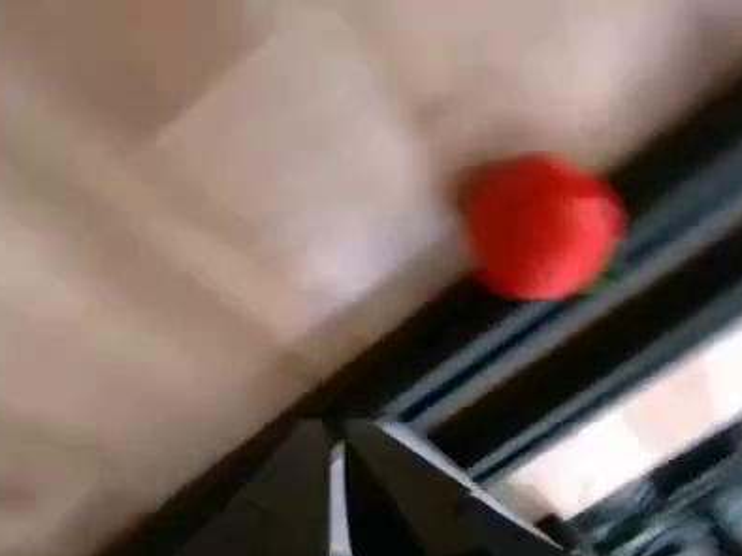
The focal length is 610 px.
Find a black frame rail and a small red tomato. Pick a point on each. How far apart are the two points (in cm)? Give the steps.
Black frame rail: at (654, 283), depth ~ 19.1 cm
Small red tomato: at (541, 225), depth ~ 13.9 cm
Offset across the image ~ 5.8 cm
Depth offset = 19.1 - 13.9 = 5.2 cm
Straight-line distance = sqrt(offset across the image**2 + depth offset**2) = sqrt(5.8**2 + 5.2**2) = 7.8 cm
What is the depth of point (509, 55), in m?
0.14
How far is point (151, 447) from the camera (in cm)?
18.4
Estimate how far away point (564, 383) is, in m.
0.20
